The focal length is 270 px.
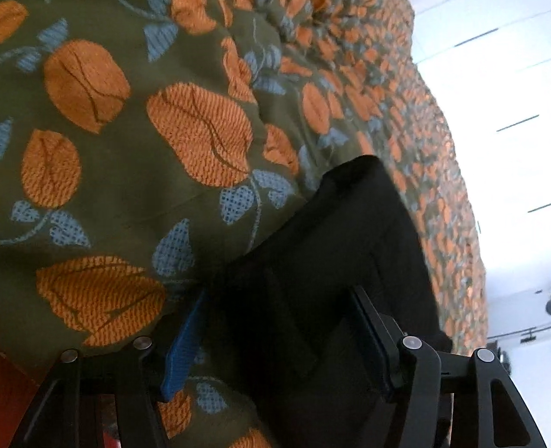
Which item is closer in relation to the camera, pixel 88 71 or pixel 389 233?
pixel 88 71

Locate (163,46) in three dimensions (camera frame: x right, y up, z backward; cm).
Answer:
(-4.4, 7.0, -8.2)

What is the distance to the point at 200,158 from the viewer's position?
0.094m

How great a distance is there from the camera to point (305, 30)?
0.268 metres

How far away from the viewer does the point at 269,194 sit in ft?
0.405

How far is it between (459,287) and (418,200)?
30.7 cm

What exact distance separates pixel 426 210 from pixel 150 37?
17.85 inches

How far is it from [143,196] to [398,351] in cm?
9.6

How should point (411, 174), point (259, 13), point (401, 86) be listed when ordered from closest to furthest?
point (259, 13) < point (411, 174) < point (401, 86)

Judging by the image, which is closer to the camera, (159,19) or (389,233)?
(159,19)

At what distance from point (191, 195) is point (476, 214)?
2.614m

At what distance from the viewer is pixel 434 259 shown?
0.378 metres

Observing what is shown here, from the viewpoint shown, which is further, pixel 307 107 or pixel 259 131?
pixel 307 107

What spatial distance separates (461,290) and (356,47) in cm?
59.4

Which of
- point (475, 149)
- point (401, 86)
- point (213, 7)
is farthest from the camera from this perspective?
point (475, 149)

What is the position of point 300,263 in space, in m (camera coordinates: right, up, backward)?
(0.010, -0.016, -0.106)

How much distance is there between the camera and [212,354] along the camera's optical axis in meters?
0.092

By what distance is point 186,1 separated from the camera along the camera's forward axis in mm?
85

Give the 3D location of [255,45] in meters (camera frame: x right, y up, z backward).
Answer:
(-0.012, 0.108, -0.136)

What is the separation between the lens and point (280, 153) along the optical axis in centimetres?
13.8

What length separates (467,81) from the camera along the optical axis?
1523 mm

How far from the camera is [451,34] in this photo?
140.0 cm

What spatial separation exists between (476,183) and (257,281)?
249.8 cm
